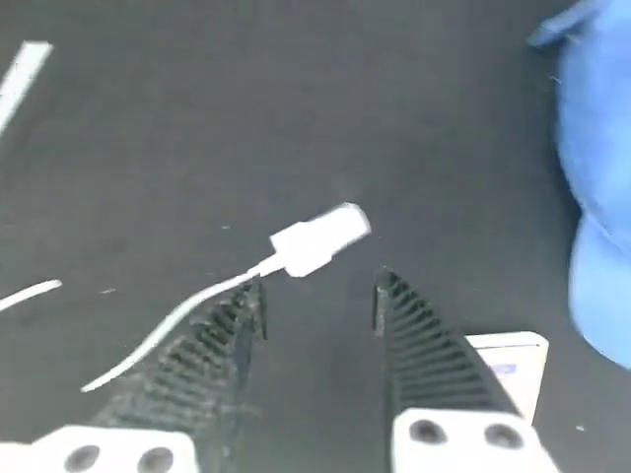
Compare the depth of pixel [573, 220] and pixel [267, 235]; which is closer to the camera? Pretty sure it's pixel [267, 235].
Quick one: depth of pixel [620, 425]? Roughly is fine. 30 centimeters from the camera.
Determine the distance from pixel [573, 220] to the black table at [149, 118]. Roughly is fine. Estimated: 23 centimeters.
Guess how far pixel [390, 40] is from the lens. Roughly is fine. Looks like 22 centimeters.
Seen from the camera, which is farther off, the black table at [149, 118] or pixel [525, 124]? Pixel [525, 124] is more distant.
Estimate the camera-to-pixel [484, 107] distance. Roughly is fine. That's 23 centimeters.
